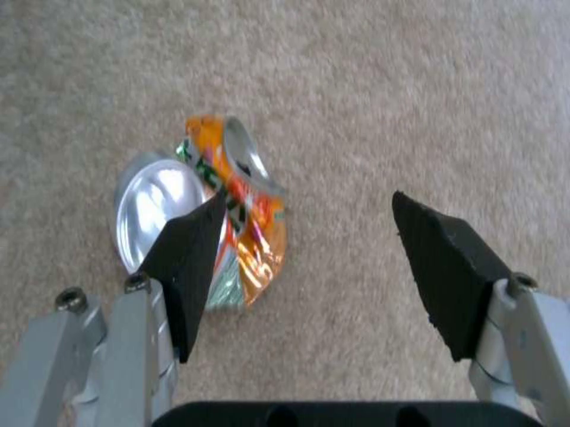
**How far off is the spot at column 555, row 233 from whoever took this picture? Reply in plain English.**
Close to 28 centimetres.

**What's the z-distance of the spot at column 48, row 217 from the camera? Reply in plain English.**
18 centimetres or so.

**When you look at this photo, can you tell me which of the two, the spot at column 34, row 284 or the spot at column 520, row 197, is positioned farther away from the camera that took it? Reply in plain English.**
The spot at column 520, row 197, I'd say.

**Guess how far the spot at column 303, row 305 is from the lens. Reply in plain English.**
Roughly 20 centimetres.

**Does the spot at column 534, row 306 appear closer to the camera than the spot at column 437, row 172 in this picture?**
Yep

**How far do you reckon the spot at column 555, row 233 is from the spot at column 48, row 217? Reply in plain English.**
I get 43 centimetres.

